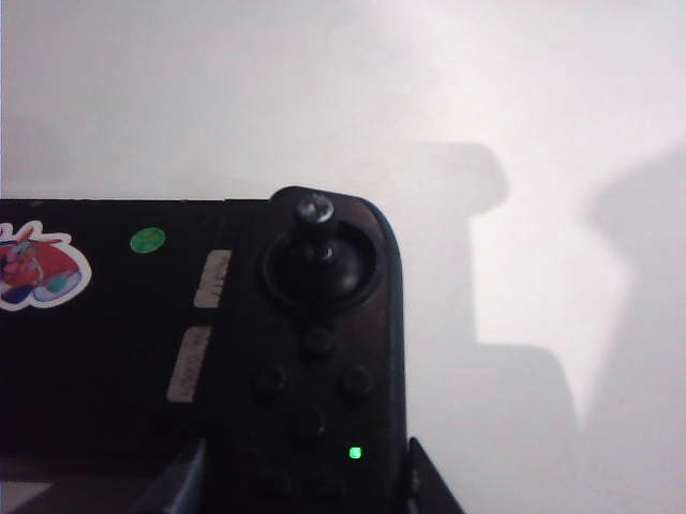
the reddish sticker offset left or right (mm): left 78
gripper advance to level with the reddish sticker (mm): 51
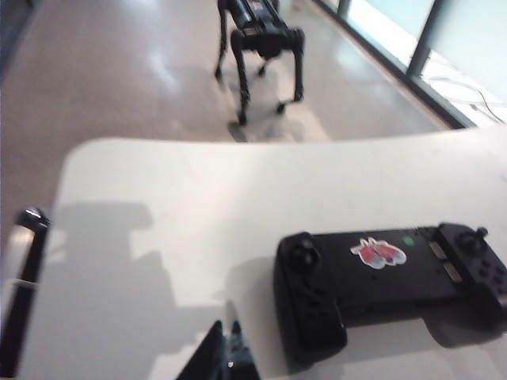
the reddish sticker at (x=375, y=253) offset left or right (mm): right 117
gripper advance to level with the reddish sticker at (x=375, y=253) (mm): 206
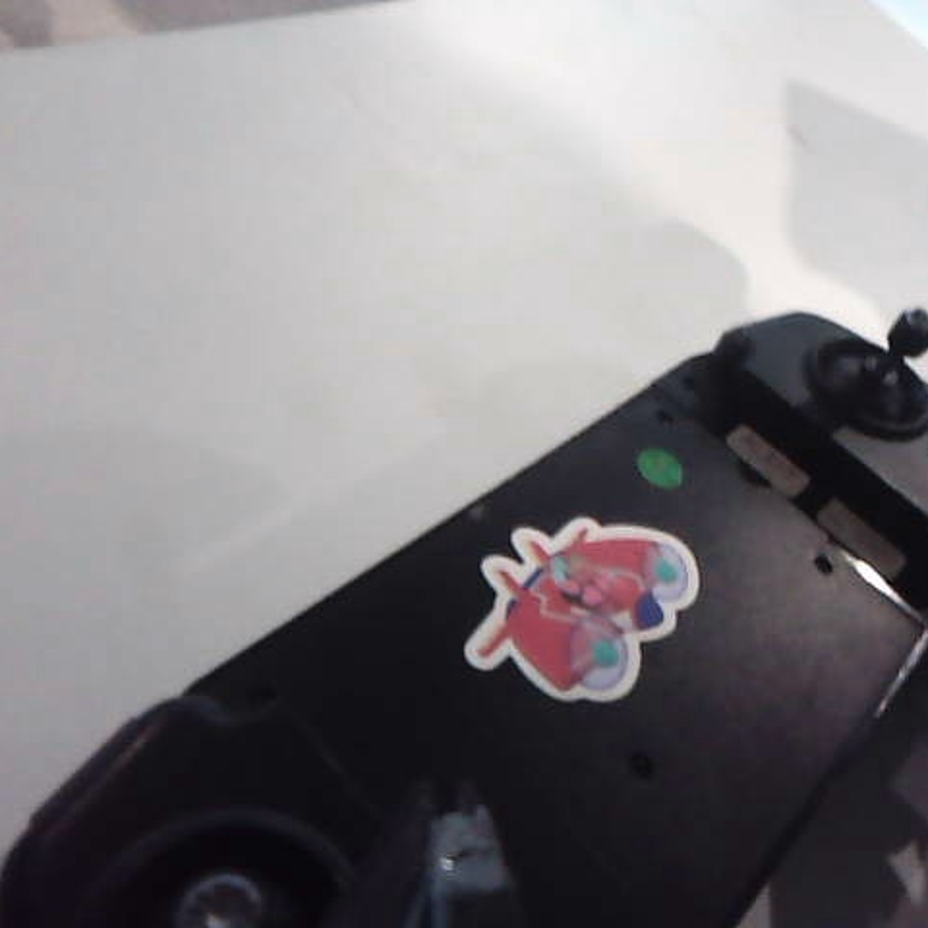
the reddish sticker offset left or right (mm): right 21
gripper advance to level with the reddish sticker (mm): 65
